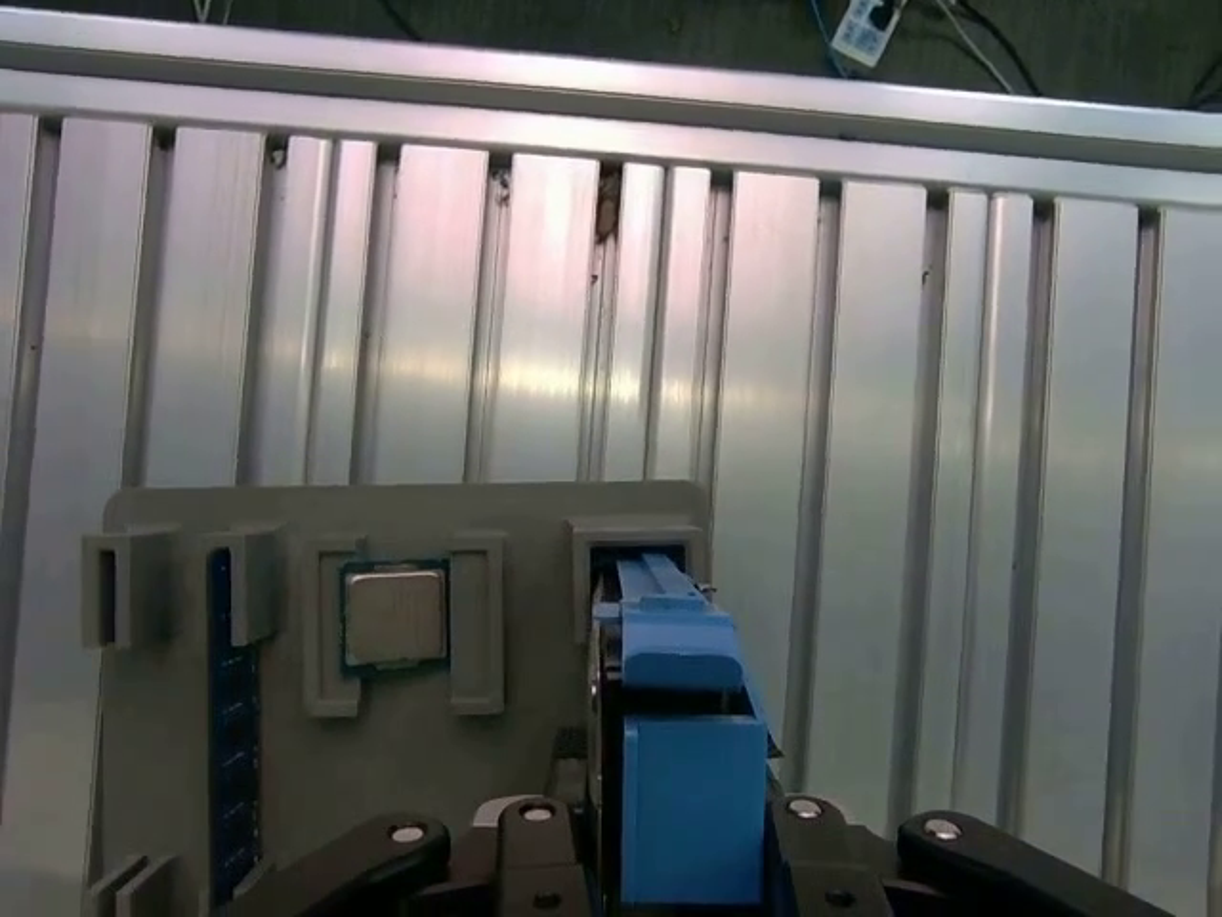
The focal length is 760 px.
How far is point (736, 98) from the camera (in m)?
0.273
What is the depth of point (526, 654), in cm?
26.1
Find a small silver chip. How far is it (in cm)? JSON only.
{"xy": [392, 602], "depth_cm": 24.9}
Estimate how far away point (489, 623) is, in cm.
25.6
